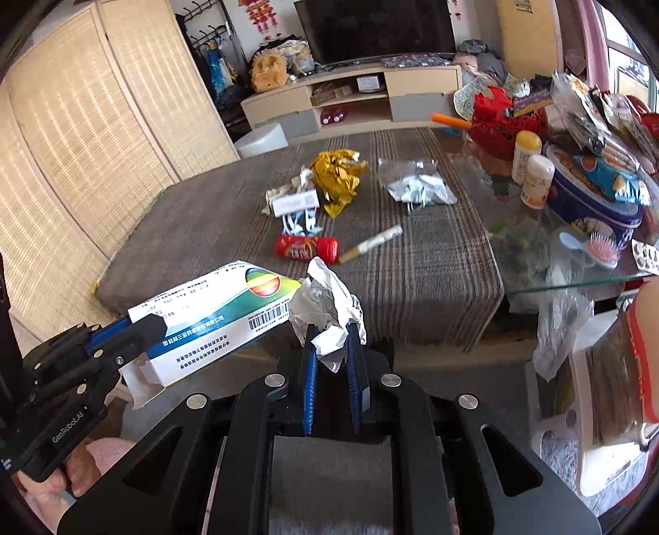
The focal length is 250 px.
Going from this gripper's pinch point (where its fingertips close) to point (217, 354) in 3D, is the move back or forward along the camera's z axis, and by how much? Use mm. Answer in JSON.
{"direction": "forward", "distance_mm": 25}

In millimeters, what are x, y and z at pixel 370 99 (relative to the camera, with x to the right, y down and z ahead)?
(329, -1351, 1654)

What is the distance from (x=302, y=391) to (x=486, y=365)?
63.8 cm

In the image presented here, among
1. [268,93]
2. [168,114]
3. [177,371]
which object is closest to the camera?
[177,371]

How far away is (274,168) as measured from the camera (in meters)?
0.61

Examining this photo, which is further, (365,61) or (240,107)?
(240,107)

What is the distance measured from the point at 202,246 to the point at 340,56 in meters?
1.83

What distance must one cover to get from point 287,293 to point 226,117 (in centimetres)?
229.0

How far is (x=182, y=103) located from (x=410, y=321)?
1336 mm

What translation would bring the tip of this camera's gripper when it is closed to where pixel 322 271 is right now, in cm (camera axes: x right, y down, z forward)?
(-0.4, -3.6, -0.8)

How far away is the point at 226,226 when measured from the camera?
49.3 centimetres

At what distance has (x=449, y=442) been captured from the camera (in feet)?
0.20

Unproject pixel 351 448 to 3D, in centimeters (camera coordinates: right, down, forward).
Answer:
(5.3, 42.7, 49.7)

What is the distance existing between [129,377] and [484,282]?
36.5 cm

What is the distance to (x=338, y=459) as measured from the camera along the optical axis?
48.5 cm

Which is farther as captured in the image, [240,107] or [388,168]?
[240,107]

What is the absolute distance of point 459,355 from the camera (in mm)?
536

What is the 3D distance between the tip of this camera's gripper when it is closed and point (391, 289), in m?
0.19

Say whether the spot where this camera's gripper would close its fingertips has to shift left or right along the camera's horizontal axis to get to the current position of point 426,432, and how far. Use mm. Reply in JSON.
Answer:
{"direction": "right", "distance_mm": 25}

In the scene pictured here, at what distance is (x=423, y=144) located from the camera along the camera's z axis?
516 mm

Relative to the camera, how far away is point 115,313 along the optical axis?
0.53 m

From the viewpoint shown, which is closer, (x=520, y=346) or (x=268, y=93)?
(x=520, y=346)

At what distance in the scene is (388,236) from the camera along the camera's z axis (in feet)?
1.14

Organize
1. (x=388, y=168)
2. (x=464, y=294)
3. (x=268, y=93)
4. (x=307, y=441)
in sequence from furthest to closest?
(x=268, y=93) → (x=307, y=441) → (x=388, y=168) → (x=464, y=294)

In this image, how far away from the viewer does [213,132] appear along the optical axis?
1137 mm

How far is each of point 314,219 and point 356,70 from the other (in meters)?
1.44

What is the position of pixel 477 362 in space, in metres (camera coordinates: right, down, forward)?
(0.366, 0.227, 0.519)
